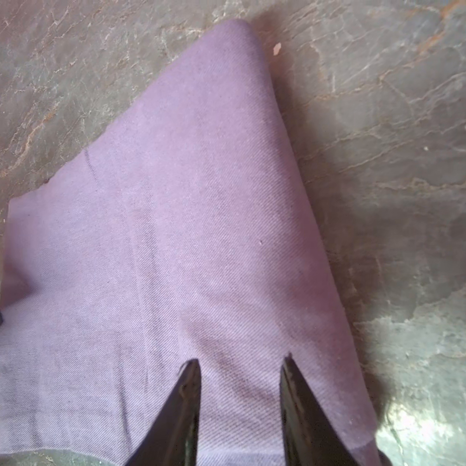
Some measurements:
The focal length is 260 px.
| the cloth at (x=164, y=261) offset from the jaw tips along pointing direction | 0.083 meters. |
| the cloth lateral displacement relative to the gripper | 0.049 meters left. |
